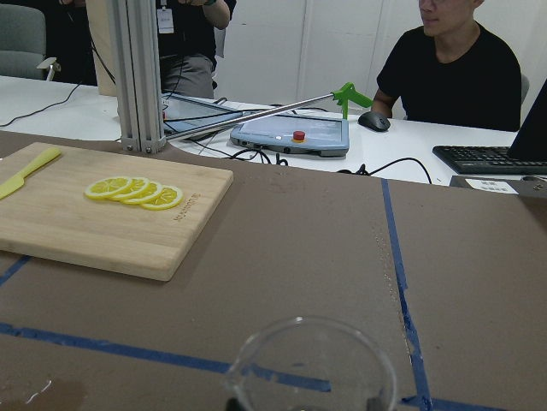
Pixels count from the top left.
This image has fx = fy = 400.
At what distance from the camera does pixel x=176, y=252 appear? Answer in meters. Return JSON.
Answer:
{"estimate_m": 0.416}
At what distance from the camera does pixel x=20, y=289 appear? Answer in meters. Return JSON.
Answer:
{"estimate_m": 0.376}
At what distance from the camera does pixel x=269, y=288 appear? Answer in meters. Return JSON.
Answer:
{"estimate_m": 0.403}
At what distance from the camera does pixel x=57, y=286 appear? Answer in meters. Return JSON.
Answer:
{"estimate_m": 0.385}
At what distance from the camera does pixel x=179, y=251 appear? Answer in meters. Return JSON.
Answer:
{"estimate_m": 0.418}
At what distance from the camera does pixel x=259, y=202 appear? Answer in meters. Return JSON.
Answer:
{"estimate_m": 0.552}
